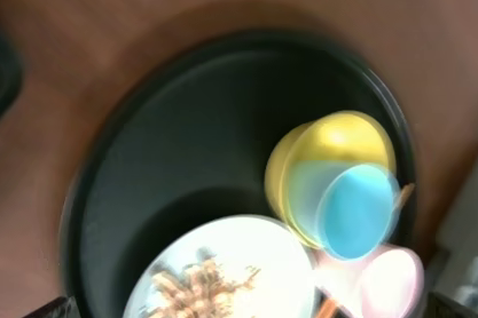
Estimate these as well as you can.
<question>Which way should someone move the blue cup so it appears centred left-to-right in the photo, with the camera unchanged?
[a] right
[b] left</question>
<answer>[b] left</answer>
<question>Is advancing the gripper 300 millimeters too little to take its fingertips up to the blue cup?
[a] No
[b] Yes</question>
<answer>[a] No</answer>
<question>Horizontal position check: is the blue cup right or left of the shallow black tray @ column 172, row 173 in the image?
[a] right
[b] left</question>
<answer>[a] right</answer>
